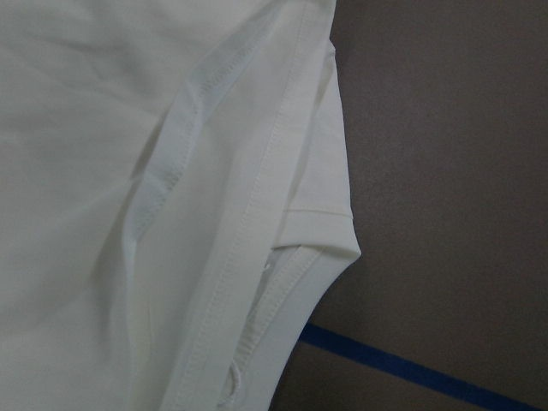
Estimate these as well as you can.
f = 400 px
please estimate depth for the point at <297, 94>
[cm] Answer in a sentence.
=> Looking through the camera, the point at <297, 94> is about 24.8 centimeters away.
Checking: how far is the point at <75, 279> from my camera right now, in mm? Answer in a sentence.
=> Looking through the camera, the point at <75, 279> is about 191 millimeters away.
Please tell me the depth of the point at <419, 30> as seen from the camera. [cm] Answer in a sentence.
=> The camera is separated from the point at <419, 30> by 28.4 centimeters.
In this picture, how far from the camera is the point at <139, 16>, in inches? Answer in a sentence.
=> The z-distance from the camera to the point at <139, 16> is 9.5 inches.
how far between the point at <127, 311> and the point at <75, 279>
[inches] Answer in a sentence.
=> The point at <127, 311> and the point at <75, 279> are 1.1 inches apart.
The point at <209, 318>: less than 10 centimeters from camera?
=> No
